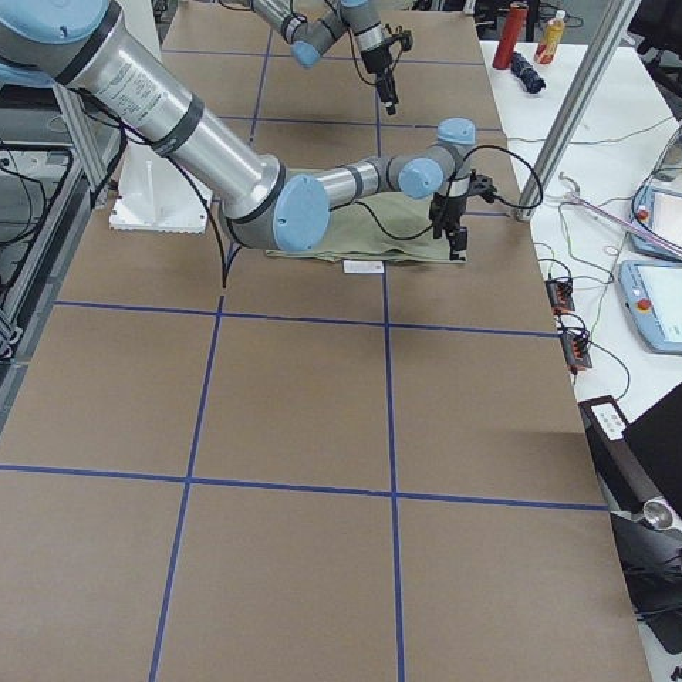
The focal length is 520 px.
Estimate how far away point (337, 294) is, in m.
1.28
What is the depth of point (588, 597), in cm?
90.3
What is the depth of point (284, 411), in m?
1.10
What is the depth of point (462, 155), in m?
1.07
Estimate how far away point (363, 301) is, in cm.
127.2
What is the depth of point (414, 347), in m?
1.20
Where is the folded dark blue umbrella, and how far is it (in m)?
(520, 66), 2.036 m
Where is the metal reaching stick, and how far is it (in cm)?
(597, 213), 160.3 cm
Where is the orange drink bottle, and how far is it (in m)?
(551, 37), 2.040 m
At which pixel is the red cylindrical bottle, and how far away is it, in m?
(510, 34), 1.971 m
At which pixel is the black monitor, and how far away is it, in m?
(678, 466), 0.902 m
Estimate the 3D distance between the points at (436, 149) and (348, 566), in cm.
81.1
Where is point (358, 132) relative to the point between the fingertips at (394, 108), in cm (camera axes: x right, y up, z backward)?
-7.0, 1.5, -21.5
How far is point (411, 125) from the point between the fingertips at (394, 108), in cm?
25.3
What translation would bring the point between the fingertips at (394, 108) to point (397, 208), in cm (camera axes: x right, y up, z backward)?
0.8, -27.7, 0.2
